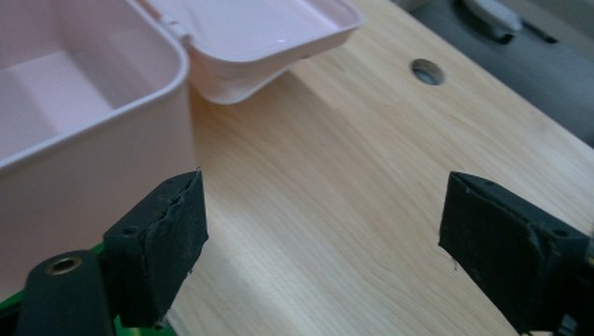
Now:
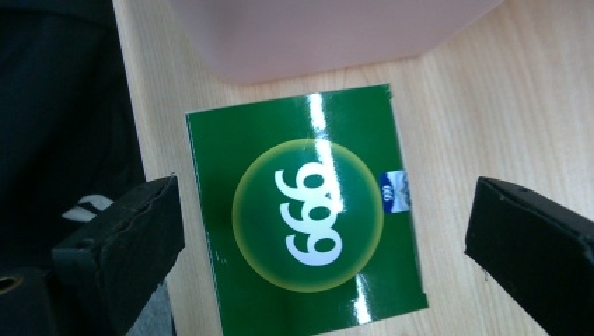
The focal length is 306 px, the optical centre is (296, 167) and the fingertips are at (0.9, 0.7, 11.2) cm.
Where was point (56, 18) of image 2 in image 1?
out of view
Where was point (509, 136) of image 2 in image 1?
[281, 209]
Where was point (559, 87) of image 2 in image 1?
[297, 163]
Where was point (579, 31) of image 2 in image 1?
[289, 128]
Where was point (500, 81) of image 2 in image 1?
[257, 179]
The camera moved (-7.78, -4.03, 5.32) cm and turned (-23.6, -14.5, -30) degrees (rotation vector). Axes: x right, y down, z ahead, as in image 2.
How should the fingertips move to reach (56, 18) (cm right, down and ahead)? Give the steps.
Match in image 1: out of view, so can't triangulate
Depth by eye ~ 17.7 cm
Right of the camera = (x - centre x) * depth / focal length = (56 - 296) * 17.7 / 306 = -13.9 cm
Down from the camera = (y - centre y) * depth / focal length = (18 - 167) * 17.7 / 306 = -8.6 cm
Offset = (right, down, depth) - fingertips = (-13.9, -8.6, 17.7) - (0.9, 0.7, 11.2) = (-14.8, -9.3, 6.5) cm
Would the fingertips close on that exact spot? no
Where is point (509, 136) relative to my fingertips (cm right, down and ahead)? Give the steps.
Match in image 1: (281, 209)
Lens distortion: small
With the camera's turn undone = (281, 209) rotated by (23.6, 14.5, 30) degrees = (371, 93)
Disparity in x = 371 - 509 = -138 px
Pixels from centre = 371 - 296 = 75 px
Depth = (focal length * move right - pixels from centre * move ahead) / disparity = (306 * (-7.78) - 75 * 5.32) / (-138) = (-2380.68 - 399) / (-138) = -2779.68 / (-138) = 20.1 cm
Right of the camera = (x - centre x) * depth / focal length = (509 - 296) * 20.1 / 306 = 14.0 cm
Down from the camera = (y - centre y) * depth / focal length = (136 - 167) * 20.1 / 306 = -2.0 cm
Offset = (right, down, depth) - fingertips = (14.0, -2.0, 20.1) - (0.9, 0.7, 11.2) = (13.1, -2.7, 8.9) cm
Would the fingertips close on that exact spot? no
